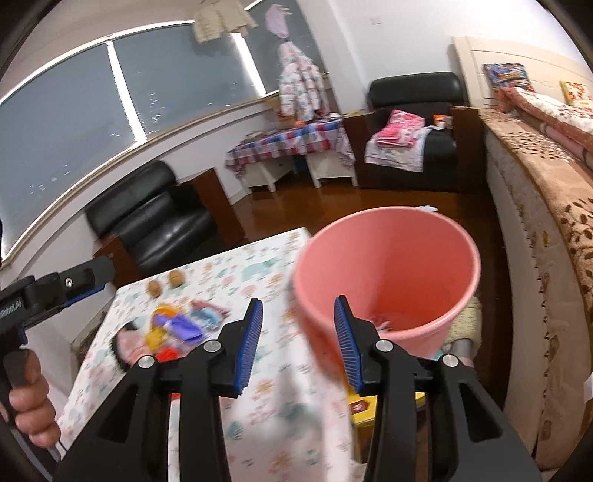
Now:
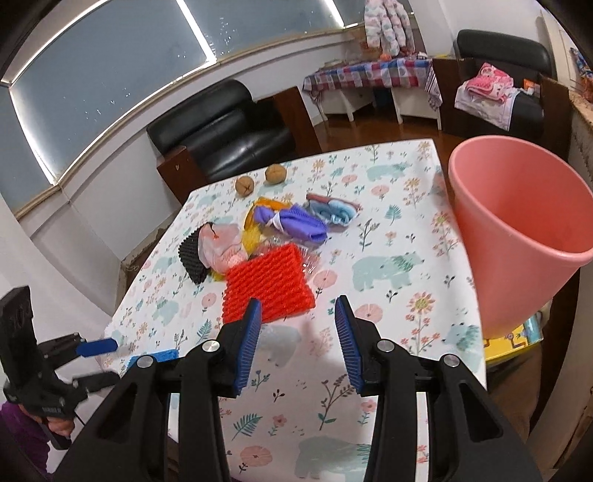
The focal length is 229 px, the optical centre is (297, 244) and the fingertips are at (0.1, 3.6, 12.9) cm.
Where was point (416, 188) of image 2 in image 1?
[276, 284]
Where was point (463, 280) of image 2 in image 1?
[295, 367]
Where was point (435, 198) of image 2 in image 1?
[288, 294]
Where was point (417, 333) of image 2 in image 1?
[259, 409]
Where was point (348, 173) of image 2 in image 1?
[228, 274]
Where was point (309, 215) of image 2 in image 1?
[189, 322]
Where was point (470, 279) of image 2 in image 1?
[303, 365]
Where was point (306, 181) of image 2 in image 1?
[198, 283]
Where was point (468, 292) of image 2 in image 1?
[298, 377]
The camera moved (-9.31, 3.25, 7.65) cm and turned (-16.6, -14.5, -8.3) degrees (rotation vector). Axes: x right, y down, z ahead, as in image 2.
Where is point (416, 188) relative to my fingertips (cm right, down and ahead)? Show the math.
Match in image 1: (276, 284)
Lens distortion: too large to triangulate
Estimated depth ≈ 24.9 cm
Right of the camera ≈ 14.5 cm
Down from the camera ≈ -6.9 cm
From the fingertips = (right, down, depth) − fingertips = (14.5, -6.9, 24.9) − (0.1, 3.6, 12.9) = (14.4, -10.5, 12.0) cm
Between the fingers? no
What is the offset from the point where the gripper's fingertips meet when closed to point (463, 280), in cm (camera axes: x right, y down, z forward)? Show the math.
Match in image 1: (295, 367)
Lens distortion: too large to triangulate
Estimated depth ≈ 14.6 cm
Right of the camera ≈ 13.2 cm
Down from the camera ≈ 2.9 cm
From the fingertips = (right, down, depth) − fingertips = (13.2, 2.9, 14.6) − (0.1, 3.6, 12.9) = (13.1, -0.7, 1.7) cm
Between the fingers? no
